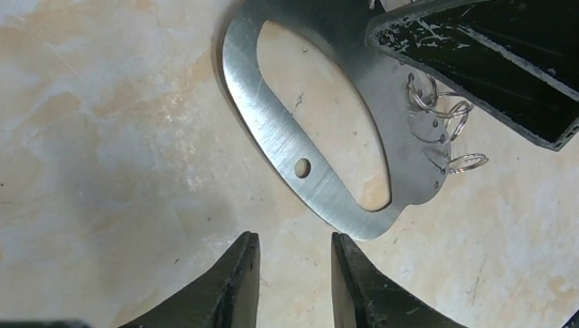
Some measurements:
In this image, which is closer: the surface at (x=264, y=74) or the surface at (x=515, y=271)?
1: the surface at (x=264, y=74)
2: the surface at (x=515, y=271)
1: the surface at (x=264, y=74)

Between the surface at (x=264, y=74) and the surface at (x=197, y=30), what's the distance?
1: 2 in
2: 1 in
2: 1 in

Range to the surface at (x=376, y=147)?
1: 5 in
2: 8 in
2: 8 in

